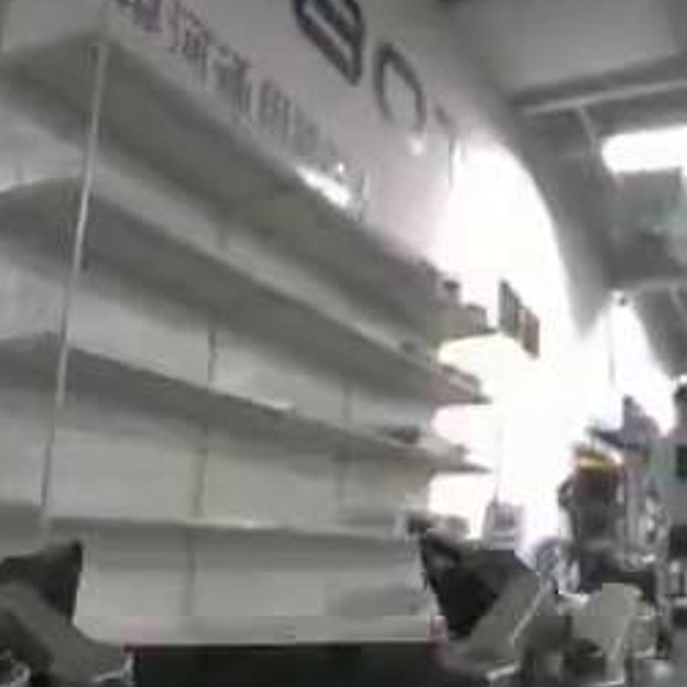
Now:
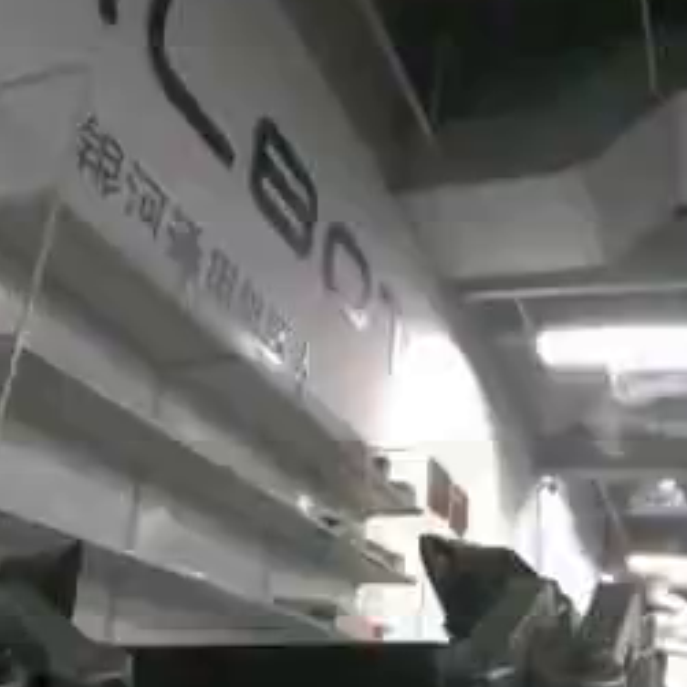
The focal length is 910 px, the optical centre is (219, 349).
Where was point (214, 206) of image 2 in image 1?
[259, 37]
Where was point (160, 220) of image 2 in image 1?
[206, 56]
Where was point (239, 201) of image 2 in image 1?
[284, 28]
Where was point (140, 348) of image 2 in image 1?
[201, 189]
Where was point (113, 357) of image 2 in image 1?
[175, 200]
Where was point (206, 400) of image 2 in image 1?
[271, 237]
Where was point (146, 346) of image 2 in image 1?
[206, 186]
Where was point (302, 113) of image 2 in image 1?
out of view
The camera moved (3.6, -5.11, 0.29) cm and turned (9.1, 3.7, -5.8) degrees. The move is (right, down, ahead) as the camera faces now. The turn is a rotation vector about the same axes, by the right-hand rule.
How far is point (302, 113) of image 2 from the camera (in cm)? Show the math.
Match in image 1: out of view, so can't triangulate
Depth by eye ≈ 421.1 cm
